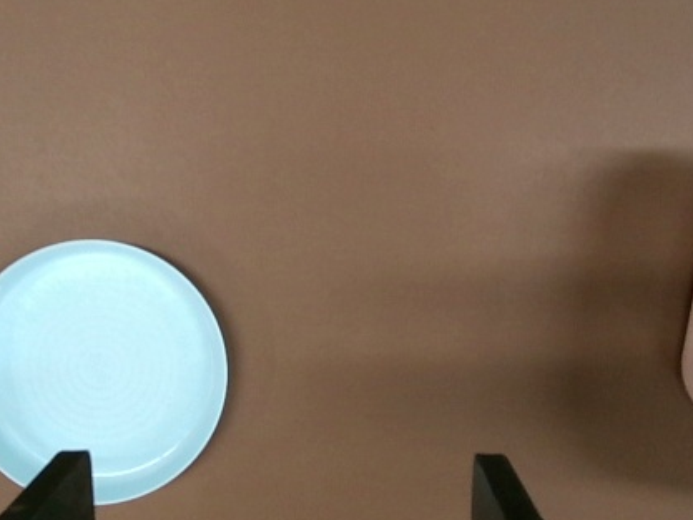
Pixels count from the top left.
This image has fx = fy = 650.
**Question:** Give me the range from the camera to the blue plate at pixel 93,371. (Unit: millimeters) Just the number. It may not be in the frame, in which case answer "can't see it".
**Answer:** 455

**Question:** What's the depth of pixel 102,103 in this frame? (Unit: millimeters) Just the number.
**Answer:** 449

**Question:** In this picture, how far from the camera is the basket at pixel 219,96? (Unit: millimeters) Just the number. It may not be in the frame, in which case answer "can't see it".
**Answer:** can't see it

